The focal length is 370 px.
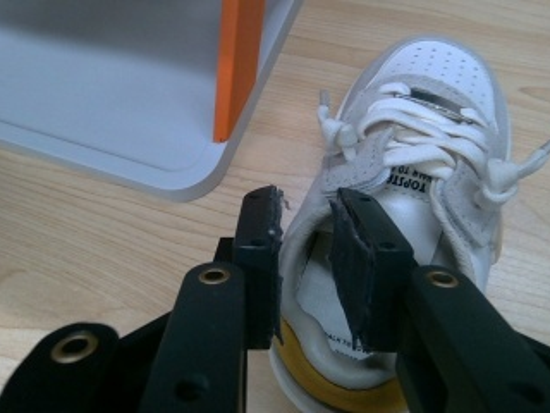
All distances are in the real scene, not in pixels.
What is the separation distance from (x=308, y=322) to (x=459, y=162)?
62 millimetres

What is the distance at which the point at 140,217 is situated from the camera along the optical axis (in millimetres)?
177

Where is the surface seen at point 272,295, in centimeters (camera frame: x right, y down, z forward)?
(-0.1, 1.9, 7.9)

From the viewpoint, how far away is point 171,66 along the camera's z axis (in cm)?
19.8

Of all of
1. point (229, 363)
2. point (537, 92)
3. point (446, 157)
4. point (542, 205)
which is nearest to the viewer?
point (229, 363)

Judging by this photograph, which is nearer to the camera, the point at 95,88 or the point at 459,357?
the point at 459,357

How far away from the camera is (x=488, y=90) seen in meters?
0.139

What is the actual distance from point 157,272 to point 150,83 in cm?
9.9

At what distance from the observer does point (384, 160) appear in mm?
107

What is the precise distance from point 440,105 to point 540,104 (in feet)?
0.284

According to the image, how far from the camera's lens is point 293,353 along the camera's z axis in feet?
0.344

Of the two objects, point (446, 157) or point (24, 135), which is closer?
point (446, 157)

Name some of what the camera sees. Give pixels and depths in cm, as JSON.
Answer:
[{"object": "shoe", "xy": [418, 162], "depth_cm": 10.6}]

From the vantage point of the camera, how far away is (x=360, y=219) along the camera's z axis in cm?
8.5

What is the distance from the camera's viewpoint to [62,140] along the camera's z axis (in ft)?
0.604

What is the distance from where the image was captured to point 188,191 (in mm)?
171

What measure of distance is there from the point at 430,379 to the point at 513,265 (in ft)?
0.373

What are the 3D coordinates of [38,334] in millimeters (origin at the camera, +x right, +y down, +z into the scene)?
(-102, 55, 160)
